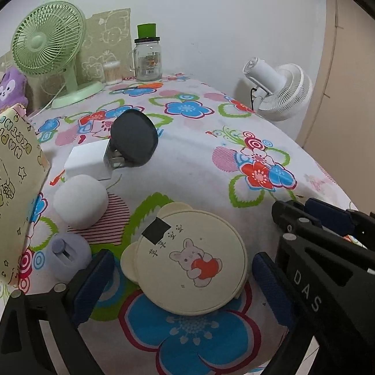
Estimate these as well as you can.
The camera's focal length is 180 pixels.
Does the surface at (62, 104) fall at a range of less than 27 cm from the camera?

No.

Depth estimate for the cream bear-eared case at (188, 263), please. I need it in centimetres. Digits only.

10.4

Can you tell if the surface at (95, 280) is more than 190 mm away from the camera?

No.

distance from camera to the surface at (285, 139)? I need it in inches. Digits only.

9.3

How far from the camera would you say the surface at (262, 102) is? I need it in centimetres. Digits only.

63.4

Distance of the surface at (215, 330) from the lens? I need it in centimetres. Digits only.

8.0

